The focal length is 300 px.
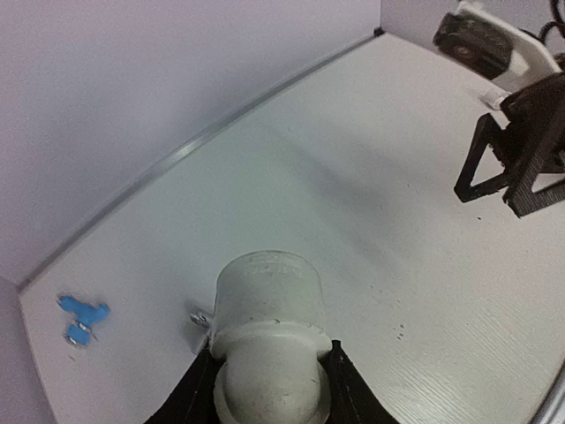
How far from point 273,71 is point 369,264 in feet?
1.486

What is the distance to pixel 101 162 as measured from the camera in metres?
0.478

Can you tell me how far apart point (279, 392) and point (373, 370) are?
1.029 ft

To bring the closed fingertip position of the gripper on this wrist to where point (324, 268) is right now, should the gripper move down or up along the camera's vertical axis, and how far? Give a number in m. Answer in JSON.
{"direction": "down", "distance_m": 0.033}

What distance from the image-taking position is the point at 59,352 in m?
0.398

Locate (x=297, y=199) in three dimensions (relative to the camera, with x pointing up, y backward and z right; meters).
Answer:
(0.012, -0.475, 0.034)

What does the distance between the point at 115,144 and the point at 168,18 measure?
23.7 centimetres

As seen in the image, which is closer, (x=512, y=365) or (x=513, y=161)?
(x=513, y=161)

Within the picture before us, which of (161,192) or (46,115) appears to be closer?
(46,115)

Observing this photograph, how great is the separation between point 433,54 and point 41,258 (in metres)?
1.039

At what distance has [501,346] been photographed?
0.910ft

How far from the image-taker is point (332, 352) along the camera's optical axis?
8.6 cm

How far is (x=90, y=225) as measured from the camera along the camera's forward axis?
52.6 cm

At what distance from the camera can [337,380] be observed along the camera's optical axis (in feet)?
0.231

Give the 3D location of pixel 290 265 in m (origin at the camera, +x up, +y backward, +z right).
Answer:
(-0.019, -0.094, 0.005)

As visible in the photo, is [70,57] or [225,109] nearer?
[70,57]

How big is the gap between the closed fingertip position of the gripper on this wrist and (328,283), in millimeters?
306

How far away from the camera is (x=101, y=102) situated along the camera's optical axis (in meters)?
0.417

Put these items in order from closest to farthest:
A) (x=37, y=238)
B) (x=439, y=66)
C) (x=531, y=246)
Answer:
(x=531, y=246), (x=37, y=238), (x=439, y=66)

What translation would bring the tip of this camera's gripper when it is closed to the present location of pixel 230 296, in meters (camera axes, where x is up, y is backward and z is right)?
(0.025, 0.008, -0.013)

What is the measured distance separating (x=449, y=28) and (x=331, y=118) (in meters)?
0.414

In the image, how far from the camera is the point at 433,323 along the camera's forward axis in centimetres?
32.3

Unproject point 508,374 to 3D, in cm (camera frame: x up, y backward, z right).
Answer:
(-20.8, -25.5, 29.1)

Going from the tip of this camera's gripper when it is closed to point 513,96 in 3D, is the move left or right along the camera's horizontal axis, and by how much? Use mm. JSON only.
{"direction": "right", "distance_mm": 190}

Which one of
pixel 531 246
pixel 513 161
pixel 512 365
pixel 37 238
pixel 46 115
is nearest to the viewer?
pixel 513 161

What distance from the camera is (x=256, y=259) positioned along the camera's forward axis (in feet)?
0.313

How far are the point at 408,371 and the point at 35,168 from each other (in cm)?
62.7
